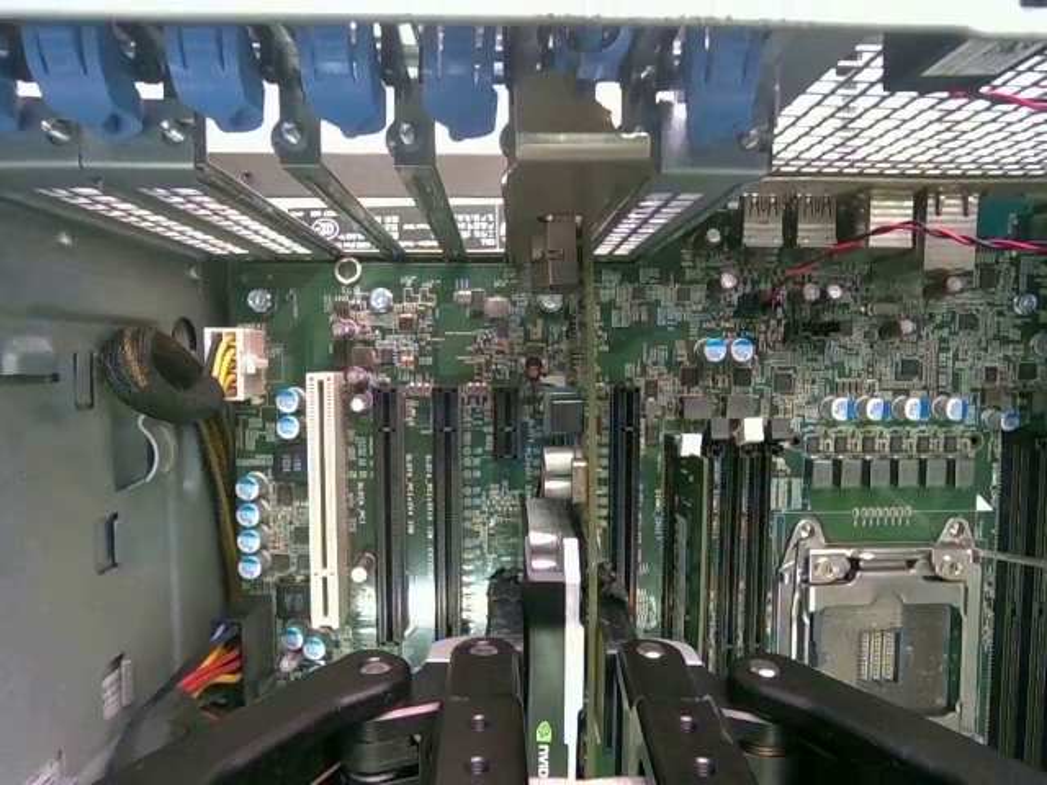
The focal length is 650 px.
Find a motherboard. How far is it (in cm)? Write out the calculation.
Location: (815, 448)
Edge pixels: (238, 422), (1030, 491)
Apparent span = sqrt((1030 - 238)^2 + (491 - 422)^2) = 795 px
Physical span: about 28.5 cm
Distance = focal length * physical span / apparent span = 650 * 28.5 / 795 = 23.3 cm
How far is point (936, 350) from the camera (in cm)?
22.9
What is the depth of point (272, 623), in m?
0.223
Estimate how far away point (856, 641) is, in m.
0.233
